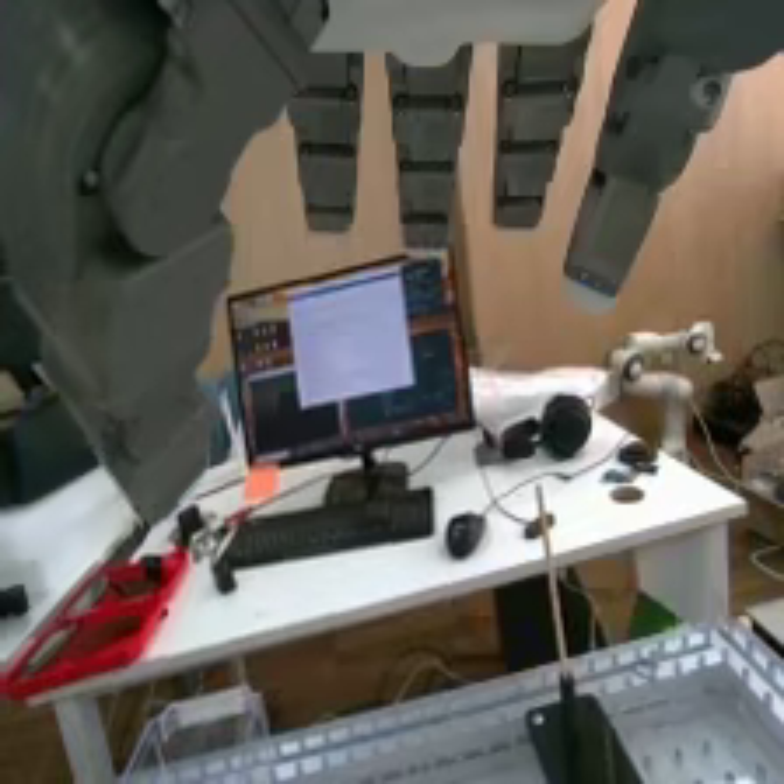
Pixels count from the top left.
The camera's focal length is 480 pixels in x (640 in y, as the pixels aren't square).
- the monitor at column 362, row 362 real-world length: 20.3 in
